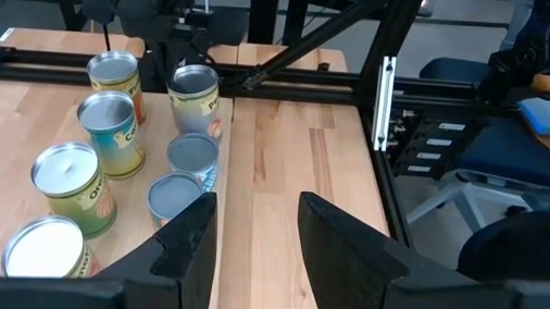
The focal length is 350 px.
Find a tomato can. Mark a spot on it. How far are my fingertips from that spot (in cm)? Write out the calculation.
Where the fingertips would meet: at (256, 205), depth ≈ 11.0 cm
Tomato can: at (48, 252), depth ≈ 30.1 cm
Forward = object depth − fingertip depth = 30.1 − 11.0 = 19.1 cm
Right of the fingertips ≈ -16.1 cm
Down from the fingertips ≈ 7.5 cm
Total distance = √(forward² + right² + down²) = √(19.1² + (-16.1)² + 7.5²) = 26.1 cm
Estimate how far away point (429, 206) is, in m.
1.378
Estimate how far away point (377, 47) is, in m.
0.564
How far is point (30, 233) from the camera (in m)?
0.310
